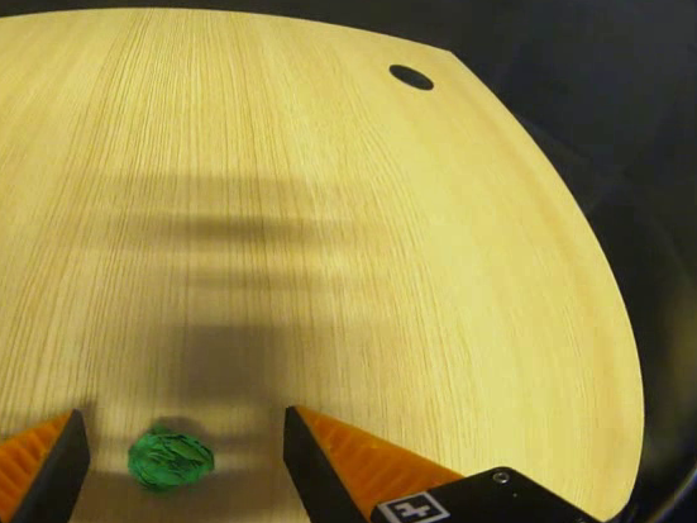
How far does pixel (17, 132) lie from the point of view of this shot? (Unit: m)
0.188
Looking at this photo, is the crumpled green paper at (168, 457) farther from the camera than pixel (454, 39)?
no
From this vantage point, how far off is the slick wooden tabletop at (182, 196)? (Unit: m)
0.207
Give the depth of pixel (280, 103) relative to the camera. (Unit: m)
0.293
Next, the distance between the slick wooden tabletop at (182, 196) and pixel (395, 57). (Unit: m)
0.371
Figure out whether pixel (173, 485) or pixel (395, 57) is nearer the camera.
pixel (173, 485)
Depth to pixel (405, 288), please. (Unit: m)
0.229
